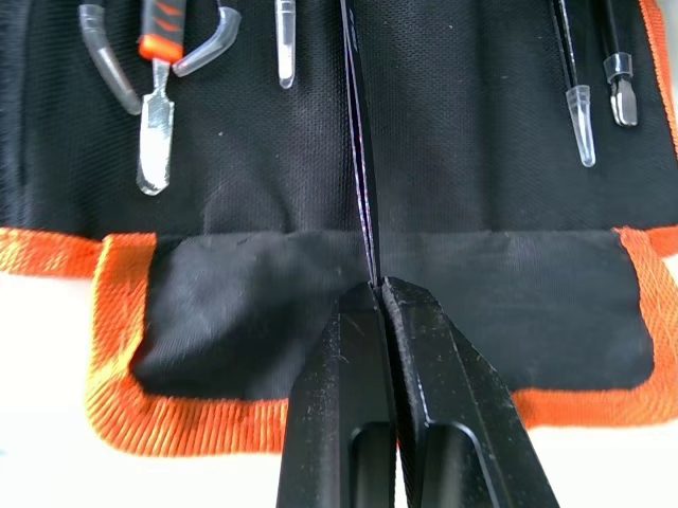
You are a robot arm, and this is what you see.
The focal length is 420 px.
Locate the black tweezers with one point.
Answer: x=358, y=159
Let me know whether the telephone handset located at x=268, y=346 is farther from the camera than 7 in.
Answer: I can't see the telephone handset here.
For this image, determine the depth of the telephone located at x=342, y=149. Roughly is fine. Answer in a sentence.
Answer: I can't spot any telephone.
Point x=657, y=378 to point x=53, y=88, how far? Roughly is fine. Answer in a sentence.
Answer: The 3D distance between point x=657, y=378 and point x=53, y=88 comes to 7 in.
